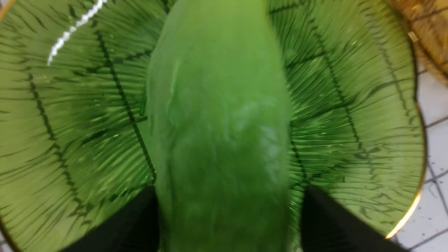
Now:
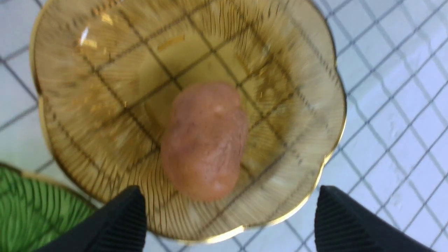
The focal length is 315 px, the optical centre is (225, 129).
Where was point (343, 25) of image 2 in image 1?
out of view
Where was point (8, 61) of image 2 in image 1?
out of view
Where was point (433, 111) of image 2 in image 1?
out of view
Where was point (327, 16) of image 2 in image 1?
out of view
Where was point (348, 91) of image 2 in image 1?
out of view
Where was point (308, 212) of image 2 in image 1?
out of view
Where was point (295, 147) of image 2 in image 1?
out of view
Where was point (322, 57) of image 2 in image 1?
out of view
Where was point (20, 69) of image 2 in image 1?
out of view
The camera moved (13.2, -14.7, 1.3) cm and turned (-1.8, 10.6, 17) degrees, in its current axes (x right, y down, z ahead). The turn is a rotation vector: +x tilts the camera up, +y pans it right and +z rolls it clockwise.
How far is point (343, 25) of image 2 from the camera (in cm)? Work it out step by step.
In image 1: out of view, so can't triangulate
Depth by eye ≈ 35.9 cm
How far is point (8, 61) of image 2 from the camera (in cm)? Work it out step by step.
In image 1: out of view, so can't triangulate
Depth by eye ≈ 23.3 cm
